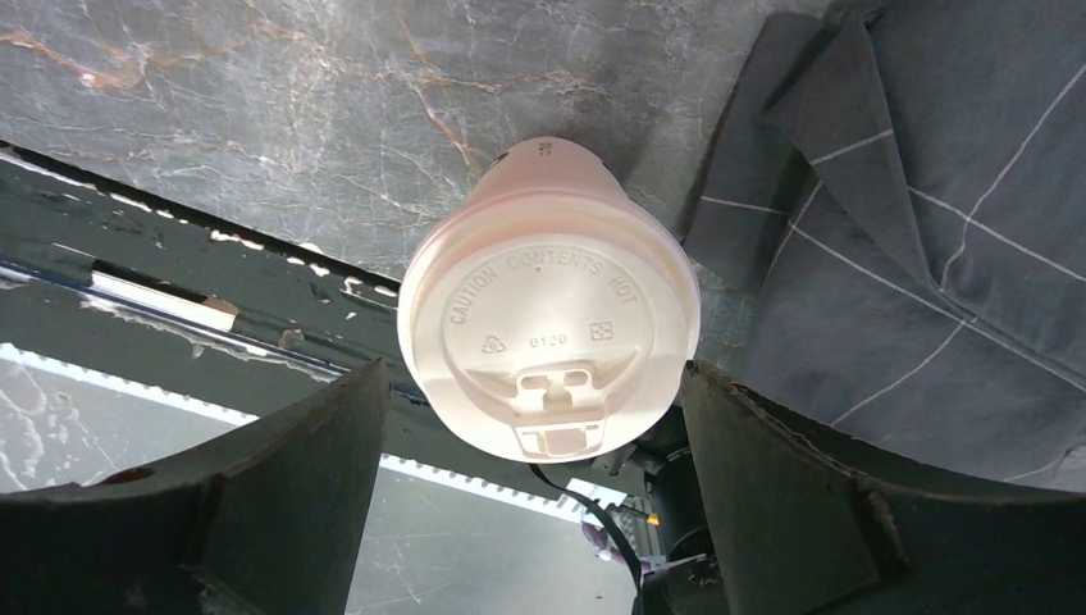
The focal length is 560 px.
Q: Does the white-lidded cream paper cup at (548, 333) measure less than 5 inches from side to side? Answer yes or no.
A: yes
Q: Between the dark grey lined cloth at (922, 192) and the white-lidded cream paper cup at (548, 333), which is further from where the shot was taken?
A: the dark grey lined cloth
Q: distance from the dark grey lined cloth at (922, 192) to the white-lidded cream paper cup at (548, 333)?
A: 155 millimetres
